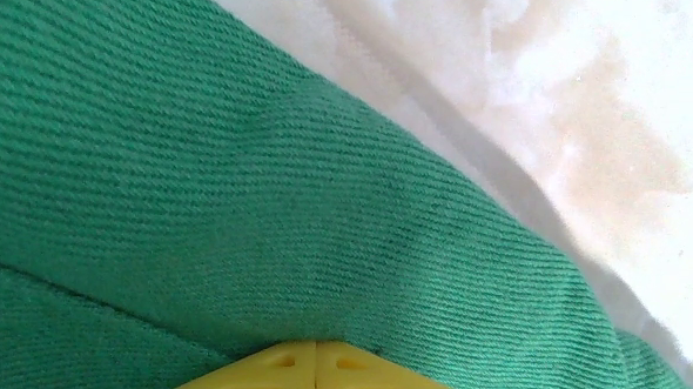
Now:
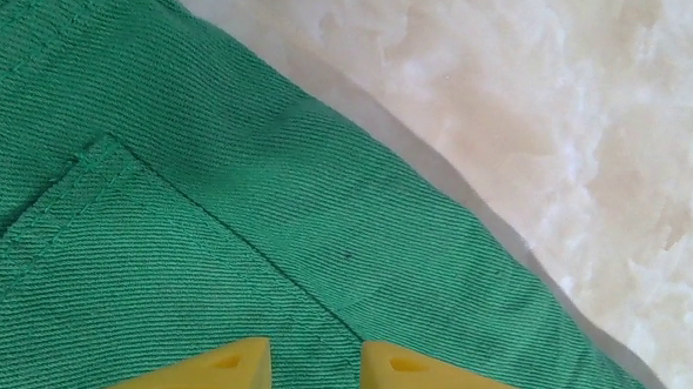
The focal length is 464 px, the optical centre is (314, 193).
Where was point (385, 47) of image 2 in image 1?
[494, 27]
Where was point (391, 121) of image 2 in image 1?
[490, 150]
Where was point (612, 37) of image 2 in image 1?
out of view
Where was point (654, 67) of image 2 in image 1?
out of view
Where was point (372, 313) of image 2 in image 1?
out of view
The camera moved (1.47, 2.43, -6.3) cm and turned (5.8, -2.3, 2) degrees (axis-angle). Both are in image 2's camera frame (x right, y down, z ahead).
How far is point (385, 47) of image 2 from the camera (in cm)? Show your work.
In image 1: (494, 27)
Lens distortion: small
Corrected for the turn = (494, 27) rotated by (-5.8, 2.3, -2) degrees = (505, 70)
Shift in x = 505 - 385 = 120 px
Pixels from centre = 505 - 314 = 191 px
Depth = (focal length * move right - pixels from centre * move ahead) / shift = (464 * 1.47 - 191 * (-6.3)) / 120 = (682.08 - (-1203.3)) / 120 = 1885.38 / 120 = 15.7 cm
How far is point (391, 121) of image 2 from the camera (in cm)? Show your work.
In image 1: (490, 150)
Lens distortion: small
Corrected for the turn = (490, 150) rotated by (-5.8, 2.3, -2) degrees = (510, 190)
Shift in x = 510 - 391 = 119 px
Pixels from centre = 510 - 314 = 196 px
Depth = (focal length * move right - pixels from centre * move ahead) / shift = (464 * 1.47 - 196 * (-6.3)) / 119 = (682.08 - (-1234.8)) / 119 = 1916.88 / 119 = 16.1 cm
